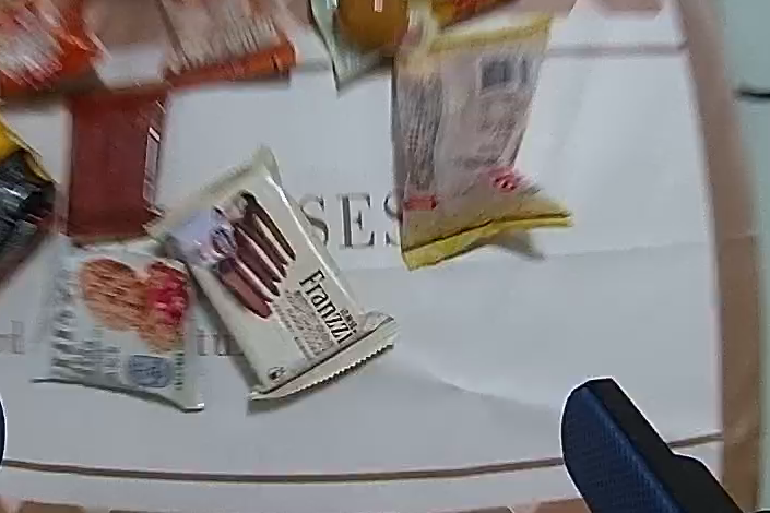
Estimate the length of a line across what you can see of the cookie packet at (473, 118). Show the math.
Physical span: about 10.3 cm
Edges: (464, 31), (486, 240)
Apparent span = sqrt((486 - 464)^2 + (240 - 31)^2) = 210 px
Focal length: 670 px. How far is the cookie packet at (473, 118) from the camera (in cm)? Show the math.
Depth = focal length * physical span / apparent span = 670 * 10.3 / 210 = 32.9 cm
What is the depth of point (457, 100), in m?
0.310
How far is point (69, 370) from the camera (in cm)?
32.9
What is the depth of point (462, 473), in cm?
30.1
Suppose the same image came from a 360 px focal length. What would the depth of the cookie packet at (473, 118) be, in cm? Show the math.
Depth = focal length * physical span / apparent span = 360 * 10.3 / 210 = 17.7 cm
